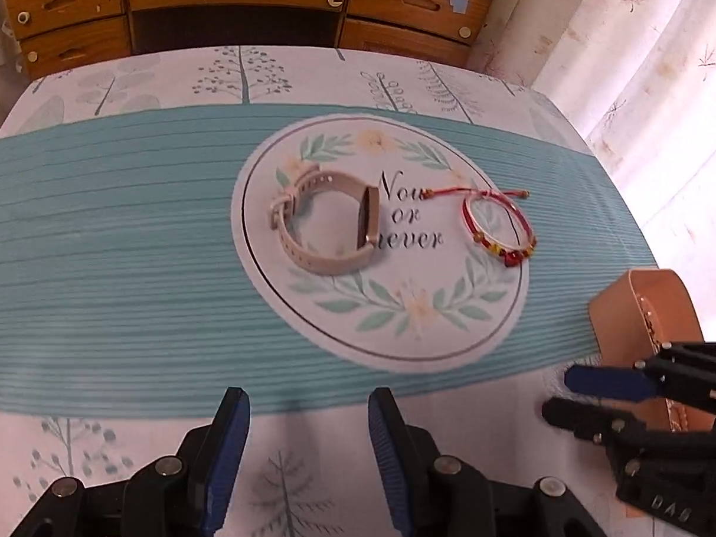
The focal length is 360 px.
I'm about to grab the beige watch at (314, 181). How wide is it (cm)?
My estimate is 6.1 centimeters.
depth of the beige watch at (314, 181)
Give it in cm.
The camera is 21.2 centimeters from the beige watch at (314, 181).
